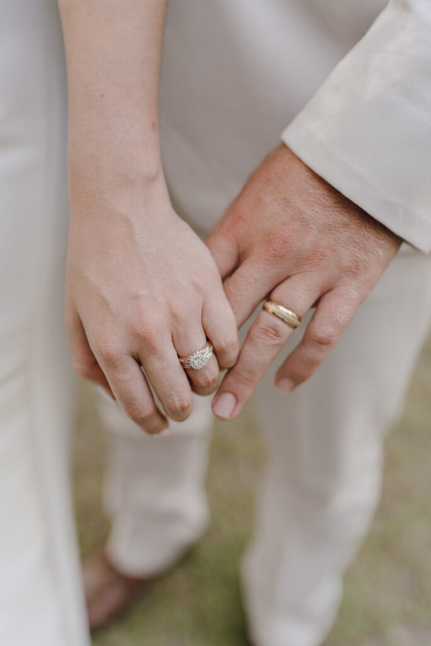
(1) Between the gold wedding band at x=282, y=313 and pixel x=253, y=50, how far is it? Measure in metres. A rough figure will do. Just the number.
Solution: 0.16
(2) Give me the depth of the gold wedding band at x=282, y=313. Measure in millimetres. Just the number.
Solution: 501
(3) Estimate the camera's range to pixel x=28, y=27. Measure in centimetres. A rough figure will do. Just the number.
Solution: 52
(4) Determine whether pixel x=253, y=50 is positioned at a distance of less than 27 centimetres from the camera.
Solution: no
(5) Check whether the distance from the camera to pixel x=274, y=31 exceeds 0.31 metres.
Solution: yes
